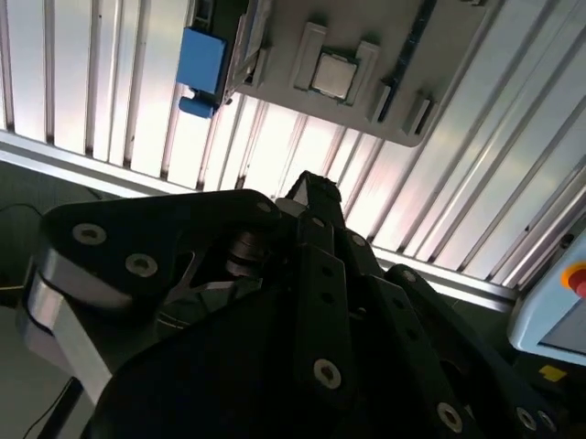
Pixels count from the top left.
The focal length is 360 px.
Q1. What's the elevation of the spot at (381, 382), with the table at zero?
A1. Around 30.3 cm

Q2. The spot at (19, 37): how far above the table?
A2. Around 0.0 cm

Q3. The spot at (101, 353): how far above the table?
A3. Around 31.0 cm

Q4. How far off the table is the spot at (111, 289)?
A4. Around 30.3 cm

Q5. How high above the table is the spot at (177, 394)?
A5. Around 31.8 cm

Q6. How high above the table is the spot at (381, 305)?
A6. Around 28.4 cm

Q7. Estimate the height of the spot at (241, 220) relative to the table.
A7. Around 26.5 cm

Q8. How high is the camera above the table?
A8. Around 35.2 cm

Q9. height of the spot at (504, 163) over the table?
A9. Around 0.0 cm

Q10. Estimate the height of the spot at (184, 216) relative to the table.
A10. Around 27.3 cm

